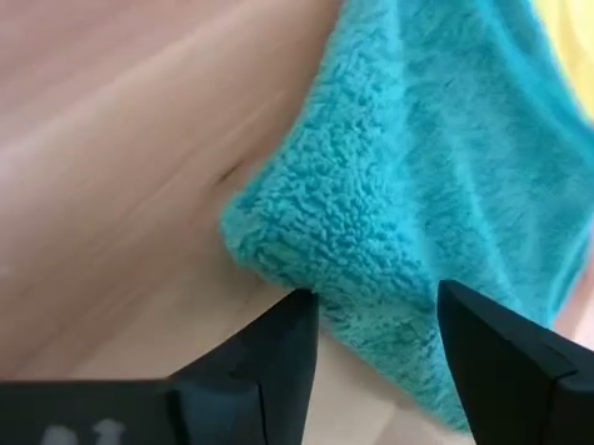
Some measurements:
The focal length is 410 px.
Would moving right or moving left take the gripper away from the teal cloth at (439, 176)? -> left
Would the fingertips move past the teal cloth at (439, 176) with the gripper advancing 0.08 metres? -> yes
